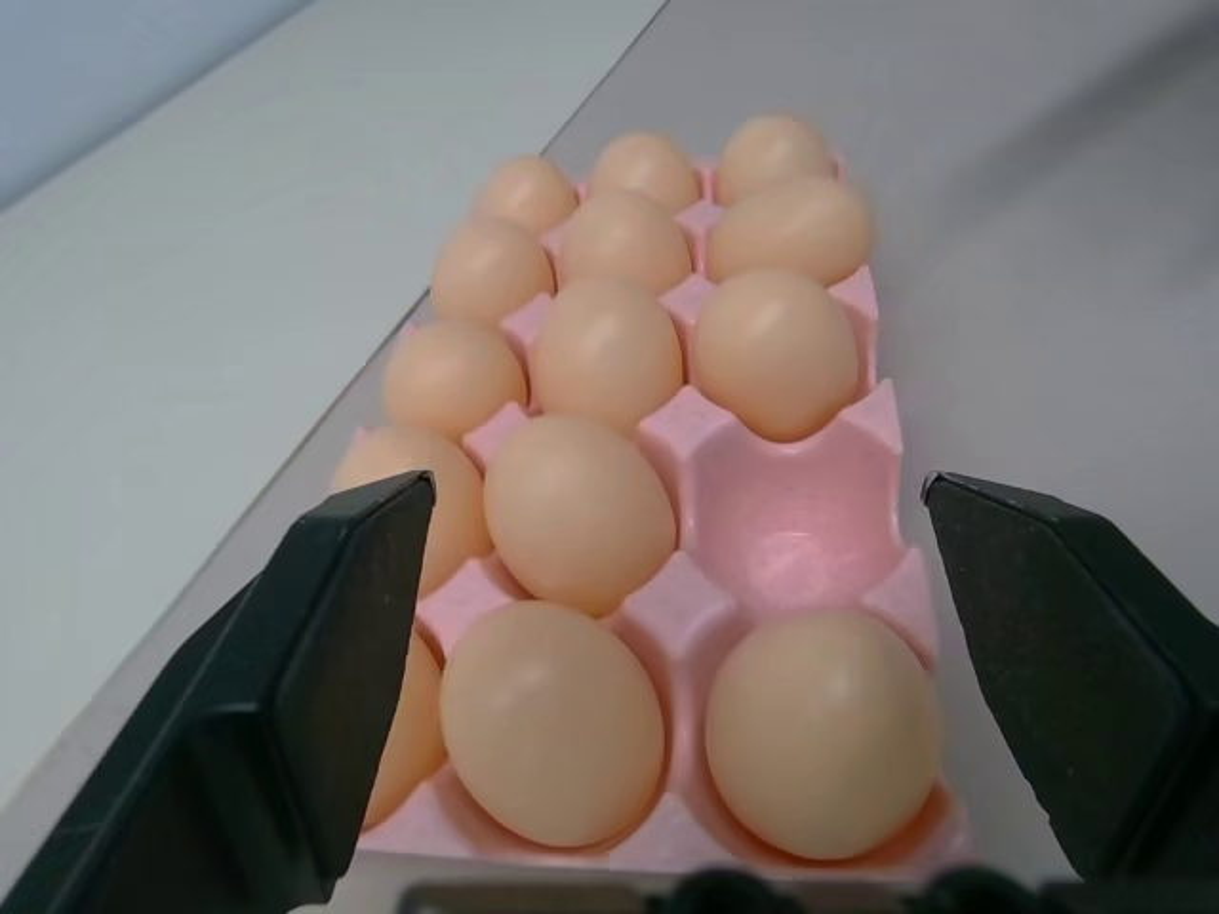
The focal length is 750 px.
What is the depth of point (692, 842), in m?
0.12
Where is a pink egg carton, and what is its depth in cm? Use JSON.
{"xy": [789, 524], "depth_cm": 17.0}
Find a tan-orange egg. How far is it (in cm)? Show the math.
Pixel: (581, 524)
Opposite edges: (509, 434), (637, 585)
Size in the image = √((637 − 509)² + (585 − 434)²) = 198 px
True size ≈ 4.1 cm
Distance from the camera = focal length × true size / size in the image = 750 × 4.1 / 198 = 15.5 cm
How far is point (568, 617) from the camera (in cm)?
13.6
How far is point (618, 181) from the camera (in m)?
0.25
